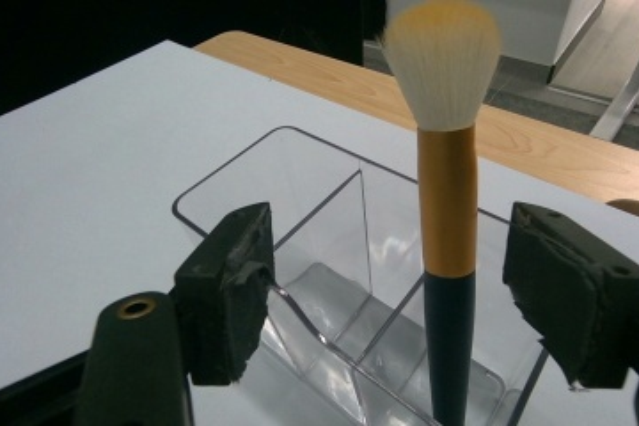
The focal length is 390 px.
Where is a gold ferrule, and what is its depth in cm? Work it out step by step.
Position in the image: (448, 160)
Endpoints: (419, 201), (476, 201)
Apparent span = 476 - 419 = 57 px
Real span ≈ 1.6 cm
Depth = focal length * real span / apparent span = 390 * 1.6 / 57 = 10.9 cm
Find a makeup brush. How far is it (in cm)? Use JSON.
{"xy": [439, 41], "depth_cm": 9.0}
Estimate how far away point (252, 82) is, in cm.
40.1
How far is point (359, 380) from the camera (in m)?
0.114
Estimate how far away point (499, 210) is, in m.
0.258
